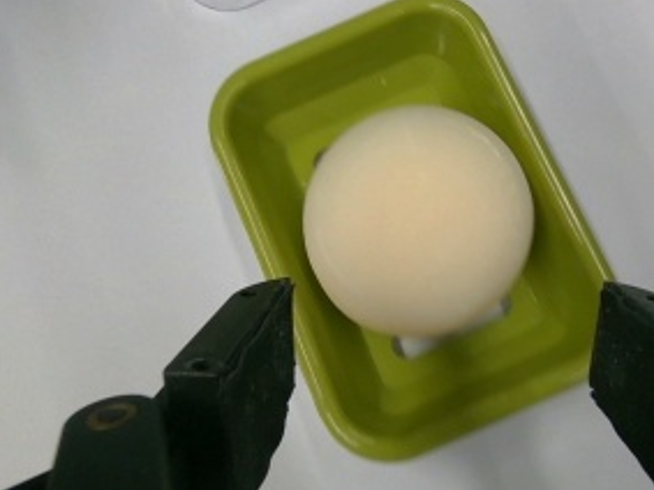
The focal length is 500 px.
Need depth of the green dish from the camera.
6.7 in

Width of the cream-white rounded soap please.
2.5 in

How far from the camera would you say the cream-white rounded soap is?
5.2 in

